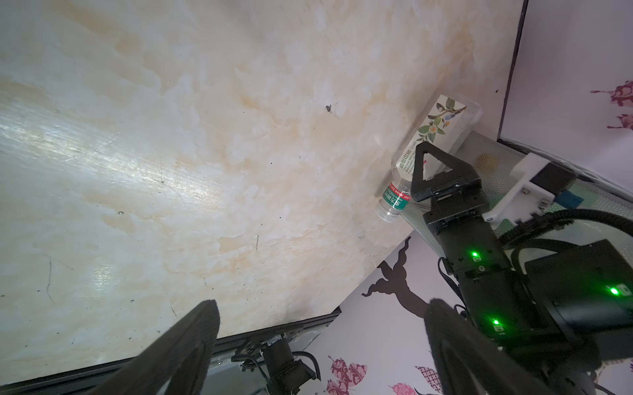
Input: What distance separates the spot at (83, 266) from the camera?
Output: 194 mm
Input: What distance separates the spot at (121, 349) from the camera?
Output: 286 mm
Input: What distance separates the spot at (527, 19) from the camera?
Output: 366 mm
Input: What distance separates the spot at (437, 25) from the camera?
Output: 249 mm
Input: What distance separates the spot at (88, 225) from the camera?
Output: 176 mm
